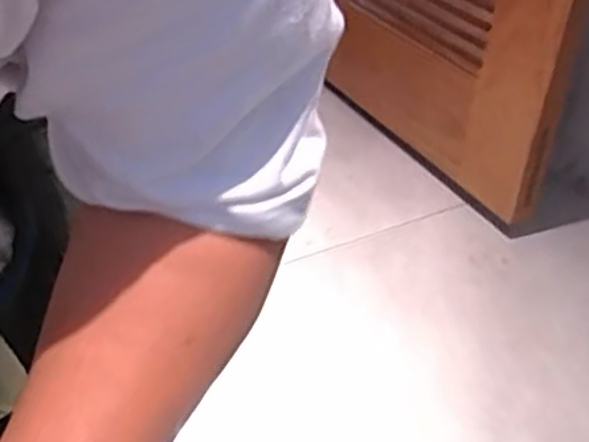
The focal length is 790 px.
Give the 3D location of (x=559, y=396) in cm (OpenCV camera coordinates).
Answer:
(34.1, 23.0, 110.8)

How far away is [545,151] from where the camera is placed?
133.2 centimetres

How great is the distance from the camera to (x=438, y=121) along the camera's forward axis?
4.815 feet

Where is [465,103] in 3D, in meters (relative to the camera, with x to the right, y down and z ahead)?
(0.288, -0.203, 1.417)

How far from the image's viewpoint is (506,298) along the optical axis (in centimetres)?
129.7

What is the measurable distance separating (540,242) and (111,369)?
1210mm

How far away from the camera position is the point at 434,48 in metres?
1.434

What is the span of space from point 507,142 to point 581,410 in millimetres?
468

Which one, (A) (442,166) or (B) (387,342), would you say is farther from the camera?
(A) (442,166)

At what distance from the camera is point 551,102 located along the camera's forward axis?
128.4 centimetres

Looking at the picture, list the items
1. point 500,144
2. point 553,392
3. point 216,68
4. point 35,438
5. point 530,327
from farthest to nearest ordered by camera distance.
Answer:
1. point 500,144
2. point 530,327
3. point 553,392
4. point 35,438
5. point 216,68

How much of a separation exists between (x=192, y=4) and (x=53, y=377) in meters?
0.158

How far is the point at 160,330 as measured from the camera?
0.970ft

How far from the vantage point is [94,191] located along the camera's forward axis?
305 mm

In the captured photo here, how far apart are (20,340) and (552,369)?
0.894m

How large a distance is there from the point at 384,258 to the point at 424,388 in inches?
11.27

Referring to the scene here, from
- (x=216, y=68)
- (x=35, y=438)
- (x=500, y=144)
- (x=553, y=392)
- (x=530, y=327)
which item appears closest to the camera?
(x=216, y=68)

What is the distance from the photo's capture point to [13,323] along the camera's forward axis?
1.412 feet

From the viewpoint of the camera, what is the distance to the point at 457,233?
1.412 m

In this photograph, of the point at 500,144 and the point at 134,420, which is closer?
the point at 134,420

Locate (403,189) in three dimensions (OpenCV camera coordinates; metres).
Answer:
(0.189, -0.057, 1.463)

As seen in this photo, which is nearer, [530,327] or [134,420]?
[134,420]

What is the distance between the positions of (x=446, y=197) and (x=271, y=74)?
4.037 ft
